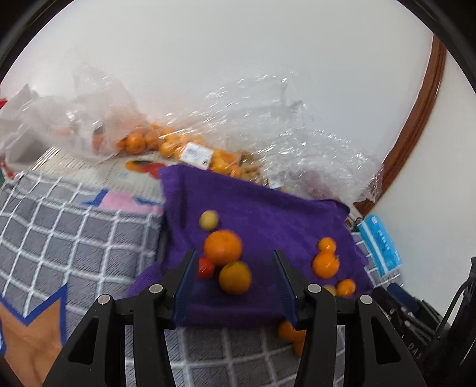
Which way would a fan aimed from the blue tissue pack at the red fruit at [205, 266] push the air, left or right as seen by the camera?
Answer:
left
Should the photographer's focus distance for the blue tissue pack be set farther or nearer compared with that for the small yellow fruit at [208, 219]?
Answer:
farther
Would the blue tissue pack need a longer hook than the small yellow fruit at [208, 219] to pull it in to the camera?
Answer:
yes
Camera's view: is rightward or leftward the way to push the small yellow fruit at [208, 219] so it ends up touching the blue tissue pack?
Answer:
rightward
